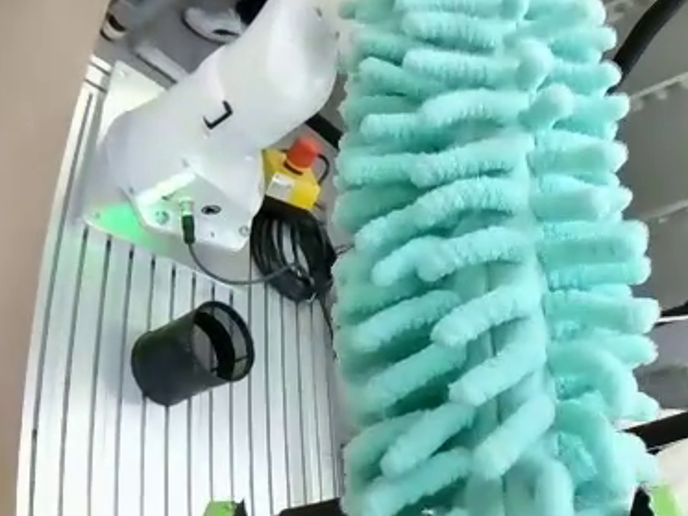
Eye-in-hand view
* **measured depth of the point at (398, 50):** 166 millimetres.
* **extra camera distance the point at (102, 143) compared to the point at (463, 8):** 553 millimetres.
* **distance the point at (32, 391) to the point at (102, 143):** 295 millimetres.
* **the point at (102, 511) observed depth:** 563 millimetres.
